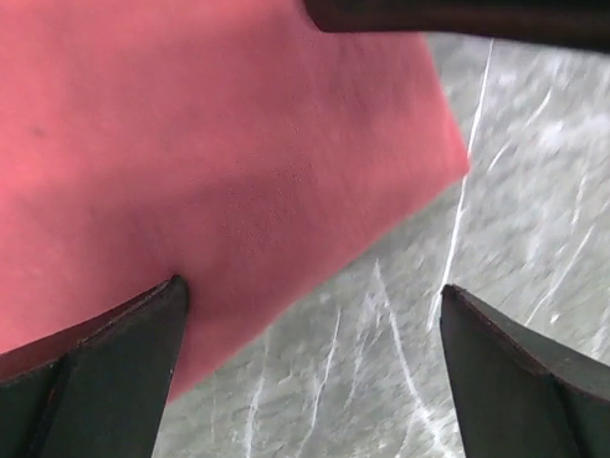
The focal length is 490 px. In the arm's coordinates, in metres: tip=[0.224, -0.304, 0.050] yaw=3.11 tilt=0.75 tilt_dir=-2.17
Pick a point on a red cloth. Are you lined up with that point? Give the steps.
Red cloth: pixel (149, 120)
Going straight down, the gripper lands at: (281, 268)
Offset right in the image: about -0.041 m
Offset up in the image: about 0.051 m
Image right, in the arm's axes = (cos(yaw), sin(yaw)) = (cos(3.11), sin(3.11)) = (-1.000, 0.032)
Image up, in the arm's axes = (-sin(yaw), cos(yaw)) = (-0.032, -1.000)
Move = offset right * image right + offset up * image up = -0.041 * (-1.000, 0.032) + 0.051 * (-0.032, -1.000) = (0.039, -0.052) m
New position = tip + move = (0.224, -0.304) + (0.039, -0.052) = (0.263, -0.356) m
Distance to move = sqrt(0.039^2 + (-0.052)^2) = 0.065 m
Lined up (within 0.02 m)? 0.065 >= 0.02, so no
